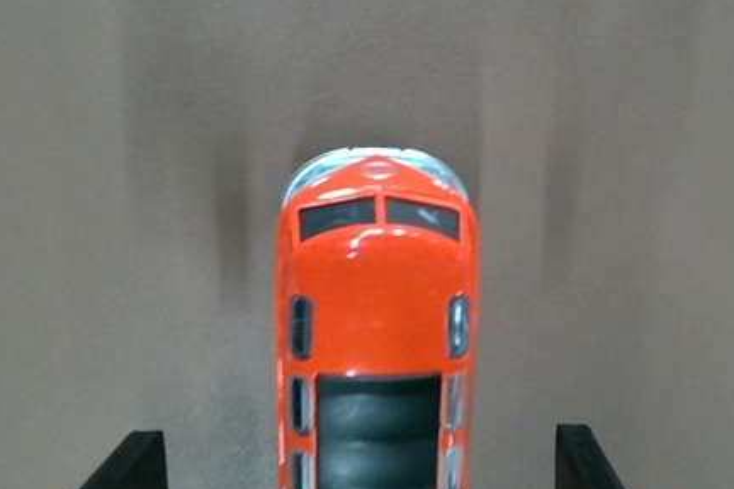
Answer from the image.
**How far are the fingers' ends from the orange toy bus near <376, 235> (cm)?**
Approximately 6cm.

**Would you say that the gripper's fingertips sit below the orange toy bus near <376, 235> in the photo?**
Yes.

